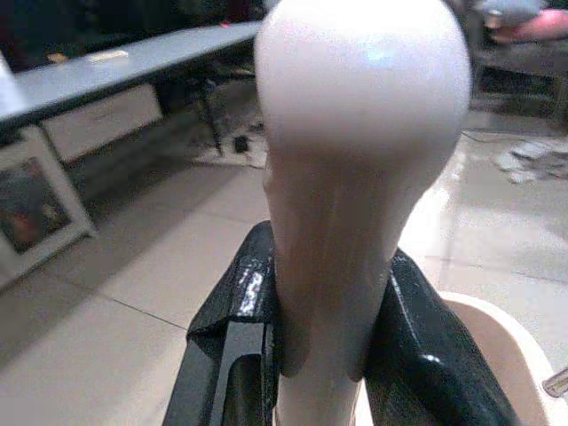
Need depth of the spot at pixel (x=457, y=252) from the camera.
103.4 cm or so.
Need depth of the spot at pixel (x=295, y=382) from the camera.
7.5 cm or so.
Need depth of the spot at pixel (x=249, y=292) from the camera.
6.2 cm or so.
